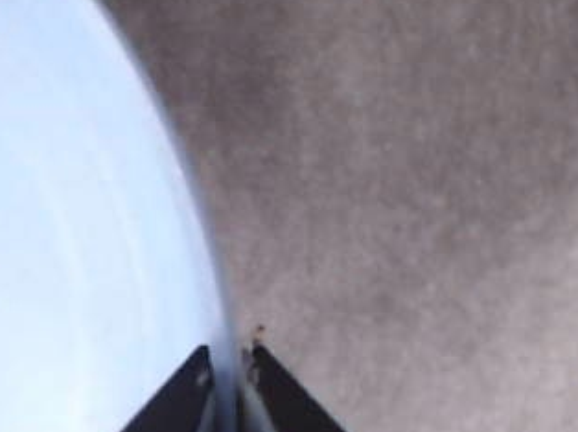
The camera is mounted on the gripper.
(1) Please estimate how far the surface at (247, 171) lies from the surface at (273, 329).
Solution: 5 centimetres.
(2) What is the distance between the camera and the surface at (492, 409)?
Solution: 23 centimetres.
(3) The surface at (247, 171) or the surface at (137, 320), which one's closer?
Solution: The surface at (137, 320).
(4) Estimate the distance from the camera to the surface at (216, 151).
Solution: 26 centimetres.
(5) Which is the more faraway one, the surface at (273, 329) or the surface at (4, 261)?
Solution: The surface at (273, 329).
